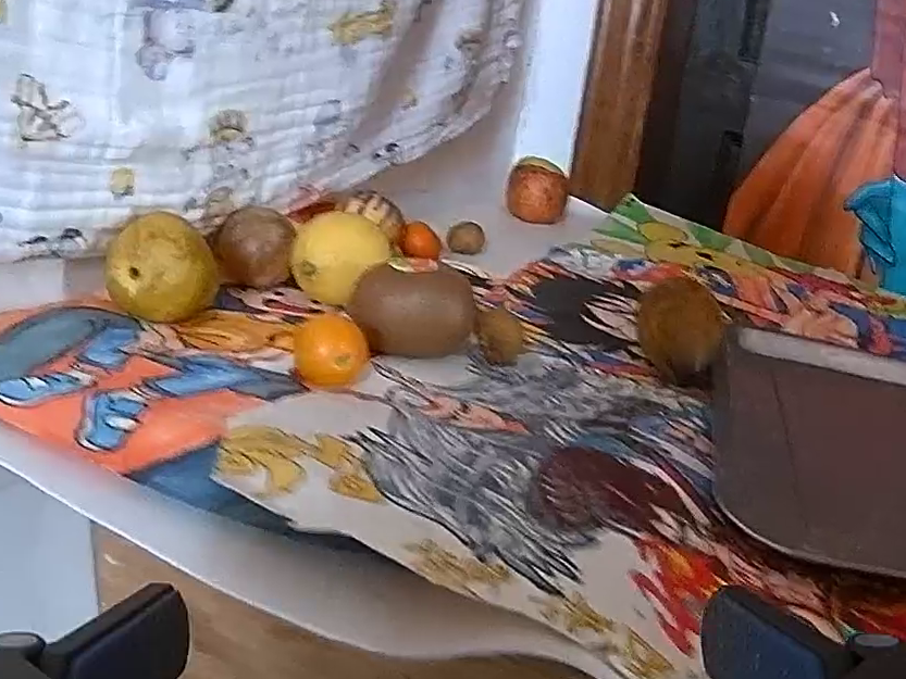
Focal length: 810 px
Measure the big kiwi near column 414, row 310 for me, longest side.
A. 0.197 meters
B. 0.351 meters
C. 0.062 meters
D. 0.110 meters
Answer: C. 0.062 meters
which one closer to camera, the colourful poster near column 178, row 404 or the big kiwi near column 414, row 310?
A. the colourful poster
B. the big kiwi
Answer: A. the colourful poster
the small orange near column 331, row 350, width
A. 0.005 meters
B. 0.033 meters
C. 0.009 meters
D. 0.017 meters
Answer: B. 0.033 meters
Tell me if the big kiwi near column 414, row 310 is wider than 0.06 meters.
A. No
B. Yes
Answer: A. No
distance camera the yellow-green pear near column 159, row 266
A. 0.354 meters
B. 0.948 meters
C. 0.579 meters
D. 0.217 meters
Answer: A. 0.354 meters
